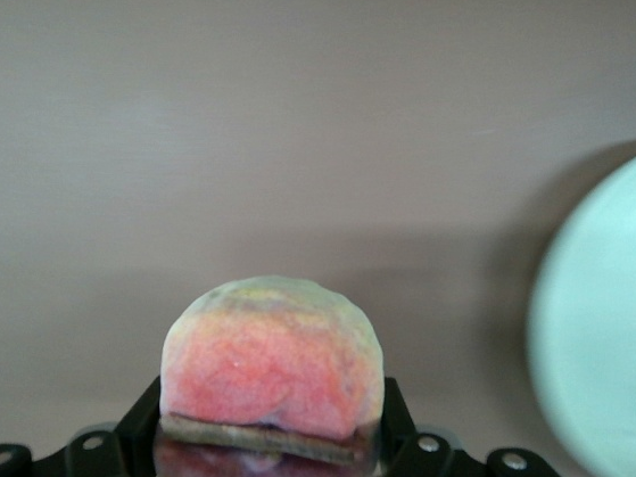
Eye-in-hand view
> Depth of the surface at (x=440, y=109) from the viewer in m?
roughly 0.263 meters
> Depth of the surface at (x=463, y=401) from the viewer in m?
roughly 0.282 meters
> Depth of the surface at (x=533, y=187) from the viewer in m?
roughly 0.269 meters
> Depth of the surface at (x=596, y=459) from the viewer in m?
roughly 0.271 meters
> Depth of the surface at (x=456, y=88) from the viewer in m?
roughly 0.262 meters
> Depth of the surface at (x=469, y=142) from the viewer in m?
roughly 0.265 meters
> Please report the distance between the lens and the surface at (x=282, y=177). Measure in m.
roughly 0.263 meters
